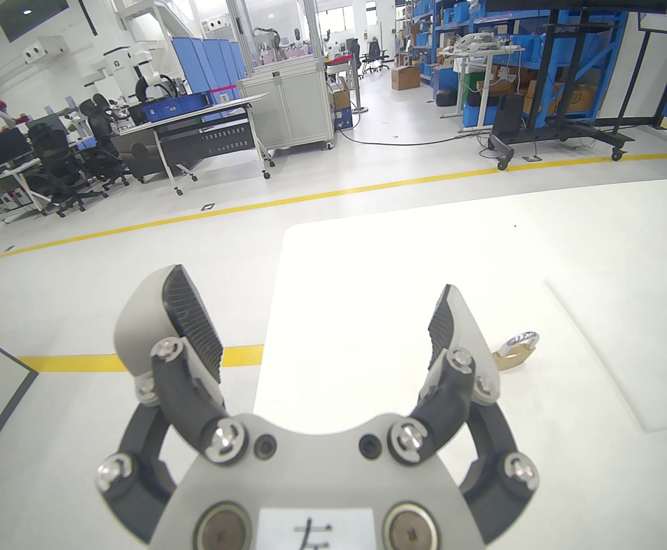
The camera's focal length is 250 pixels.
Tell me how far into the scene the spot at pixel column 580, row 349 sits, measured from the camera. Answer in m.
0.26 m
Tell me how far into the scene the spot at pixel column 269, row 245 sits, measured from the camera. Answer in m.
1.92 m
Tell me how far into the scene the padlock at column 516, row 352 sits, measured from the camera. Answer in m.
0.24 m
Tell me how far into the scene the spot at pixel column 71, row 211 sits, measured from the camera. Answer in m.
3.52 m
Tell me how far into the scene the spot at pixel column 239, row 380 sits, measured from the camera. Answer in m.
1.17 m
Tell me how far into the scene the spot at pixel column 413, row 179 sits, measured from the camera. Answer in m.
2.22 m
